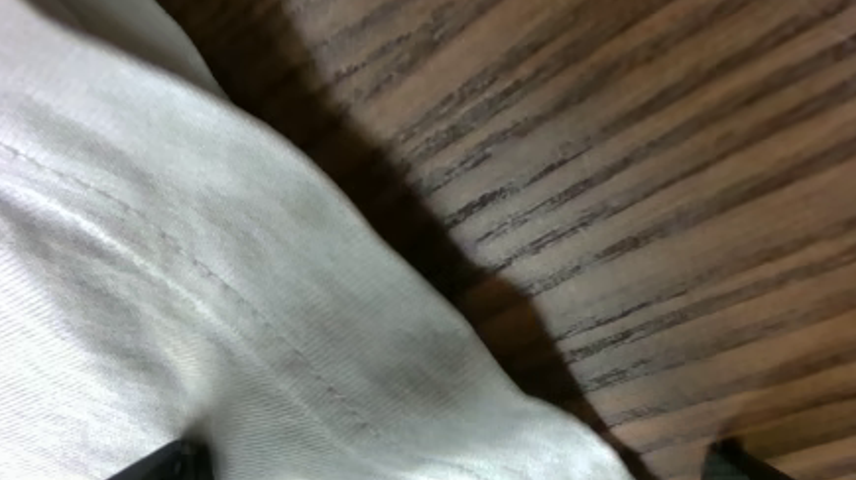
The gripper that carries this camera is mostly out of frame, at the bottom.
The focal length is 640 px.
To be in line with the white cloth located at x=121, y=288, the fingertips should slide 0.04 m to the left.
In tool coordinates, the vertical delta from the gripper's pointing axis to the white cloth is 0.03 m up.
